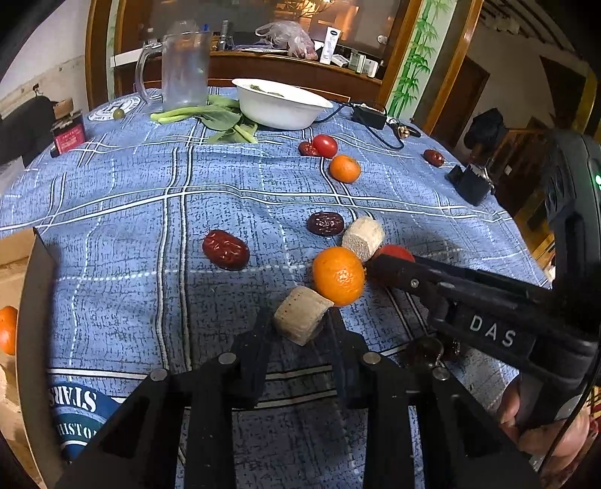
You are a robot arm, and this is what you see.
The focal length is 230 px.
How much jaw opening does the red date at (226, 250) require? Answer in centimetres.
Maybe 2.1 centimetres.
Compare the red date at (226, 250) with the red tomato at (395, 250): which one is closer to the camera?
The red date is nearer the lens.
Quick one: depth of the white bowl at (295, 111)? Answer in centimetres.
Roughly 25.7 centimetres from the viewpoint.
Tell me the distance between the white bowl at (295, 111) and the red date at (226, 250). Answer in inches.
Somewhere around 8.7 inches.
